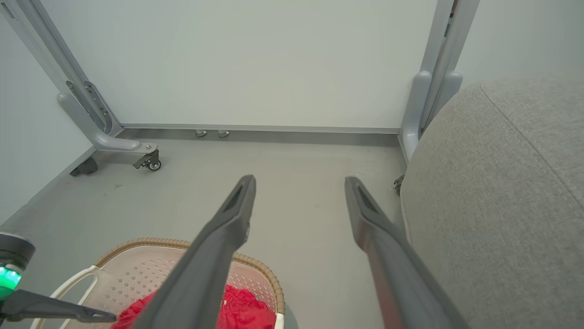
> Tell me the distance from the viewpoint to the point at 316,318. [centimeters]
Approx. 36.5 cm
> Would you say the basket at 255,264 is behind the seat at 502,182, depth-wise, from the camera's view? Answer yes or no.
Yes
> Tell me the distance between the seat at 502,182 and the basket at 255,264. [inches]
Approx. 10.8 in
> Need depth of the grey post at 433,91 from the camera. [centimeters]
Approx. 52.0 cm
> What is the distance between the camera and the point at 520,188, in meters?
Approx. 0.166 m
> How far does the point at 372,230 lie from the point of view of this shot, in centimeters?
Approx. 8.0 cm
